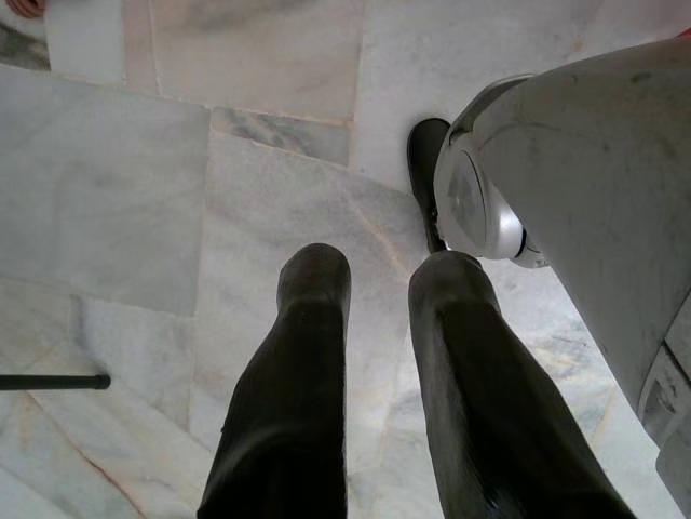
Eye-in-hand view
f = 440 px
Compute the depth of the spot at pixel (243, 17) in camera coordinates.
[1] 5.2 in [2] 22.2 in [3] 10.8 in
2
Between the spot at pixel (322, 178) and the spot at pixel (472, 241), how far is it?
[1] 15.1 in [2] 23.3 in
1
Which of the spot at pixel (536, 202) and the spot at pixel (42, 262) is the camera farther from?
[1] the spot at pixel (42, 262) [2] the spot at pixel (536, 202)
1
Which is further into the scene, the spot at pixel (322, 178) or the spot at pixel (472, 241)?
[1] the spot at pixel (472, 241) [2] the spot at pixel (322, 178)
2
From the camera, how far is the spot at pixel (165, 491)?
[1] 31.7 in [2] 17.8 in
1
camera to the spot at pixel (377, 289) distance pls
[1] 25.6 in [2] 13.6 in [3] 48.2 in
1
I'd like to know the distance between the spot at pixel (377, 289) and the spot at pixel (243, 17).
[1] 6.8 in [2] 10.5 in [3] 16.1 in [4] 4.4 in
3
